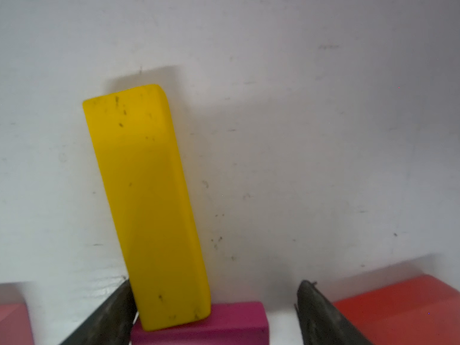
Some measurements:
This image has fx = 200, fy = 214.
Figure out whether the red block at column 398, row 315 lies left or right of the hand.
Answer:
right
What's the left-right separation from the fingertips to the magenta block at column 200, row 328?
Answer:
0.009 m to the left
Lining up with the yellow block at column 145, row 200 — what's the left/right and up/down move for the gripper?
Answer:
0.031 m to the left, 0.044 m up
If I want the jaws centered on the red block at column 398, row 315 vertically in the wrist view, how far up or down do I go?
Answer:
0.001 m down
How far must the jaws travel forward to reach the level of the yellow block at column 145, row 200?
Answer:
about 0.007 m
